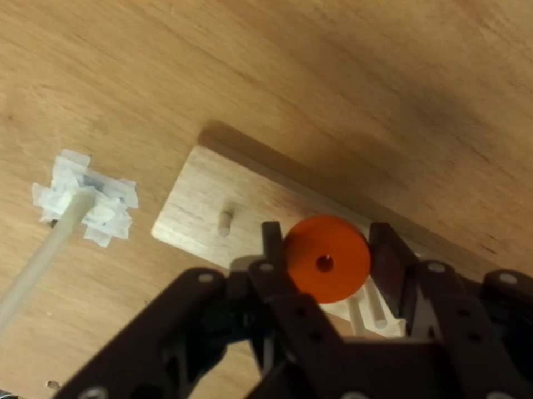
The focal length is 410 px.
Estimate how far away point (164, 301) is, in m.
0.107
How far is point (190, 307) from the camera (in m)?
0.104
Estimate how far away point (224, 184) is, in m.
0.176
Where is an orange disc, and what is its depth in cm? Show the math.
Location: (327, 251)
Edge pixels: (321, 215), (334, 301)
Size in the image = sqrt((334 - 321)^2 + (301 - 215)^2) = 87 px
Physical size ≈ 3.5 cm
Depth = focal length * physical size / size in the image = 410 * 3.5 / 87 = 16.5 cm
